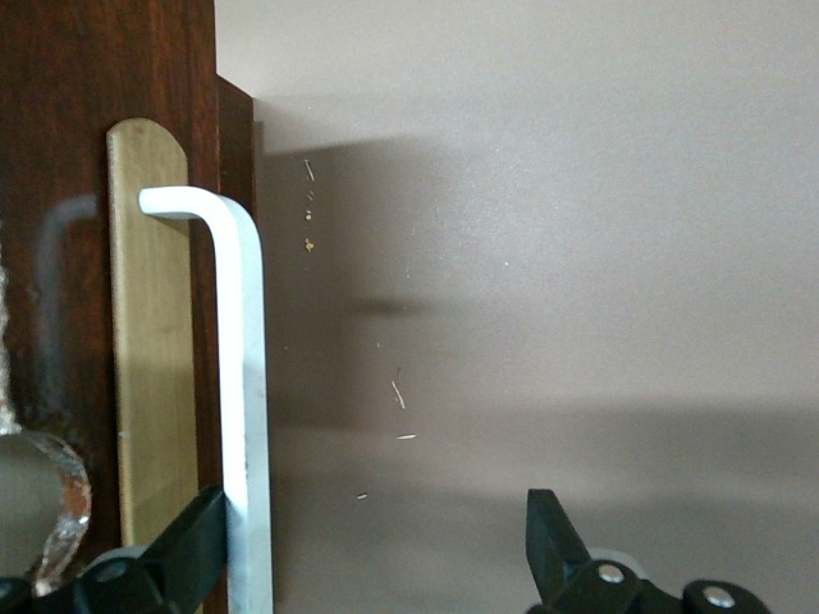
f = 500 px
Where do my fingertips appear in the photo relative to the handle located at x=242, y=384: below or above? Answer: below
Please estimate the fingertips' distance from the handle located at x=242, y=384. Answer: around 6.4 centimetres
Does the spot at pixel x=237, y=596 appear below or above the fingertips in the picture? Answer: below
